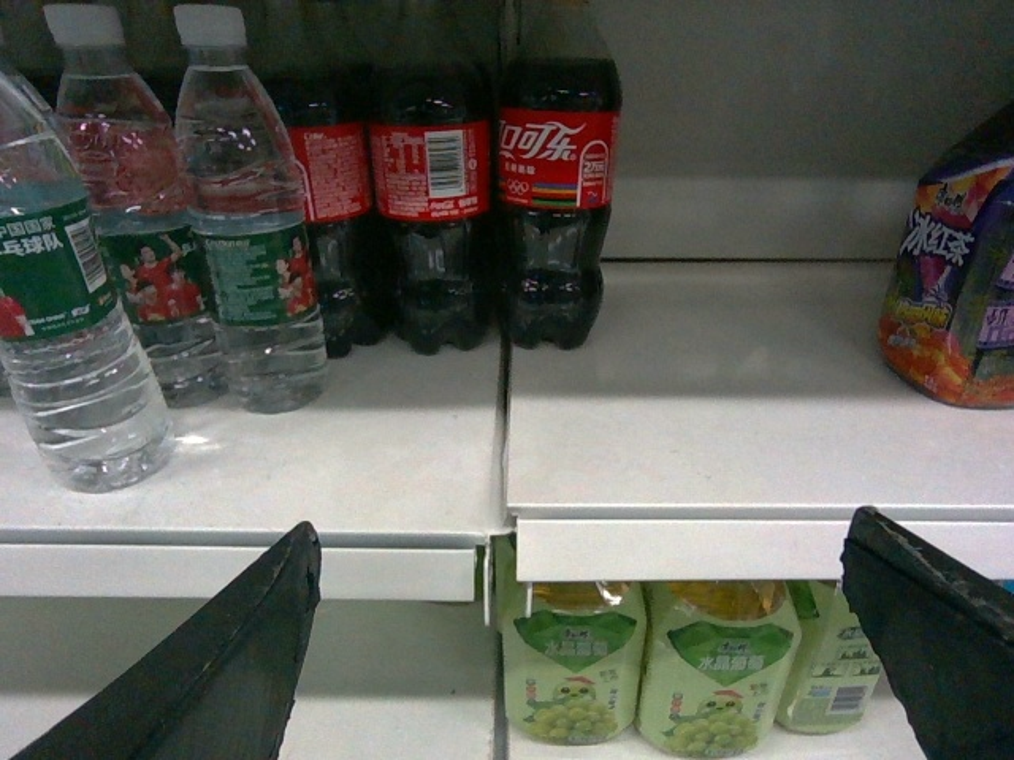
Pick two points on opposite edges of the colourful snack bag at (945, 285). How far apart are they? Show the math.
True size ≈ 15.0 cm
Endpoints: (945, 155), (945, 402)
Size in pixels = 402 - 155 = 247 px
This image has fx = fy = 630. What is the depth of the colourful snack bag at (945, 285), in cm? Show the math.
Distance = focal length * true size / size in pixels = 630 * 15.0 / 247 = 38.3 cm
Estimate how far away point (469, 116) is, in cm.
38.9
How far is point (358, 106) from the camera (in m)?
0.395
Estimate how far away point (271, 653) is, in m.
0.082
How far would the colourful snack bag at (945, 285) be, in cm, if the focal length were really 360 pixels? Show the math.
Distance = focal length * true size / size in pixels = 360 * 15.0 / 247 = 21.9 cm
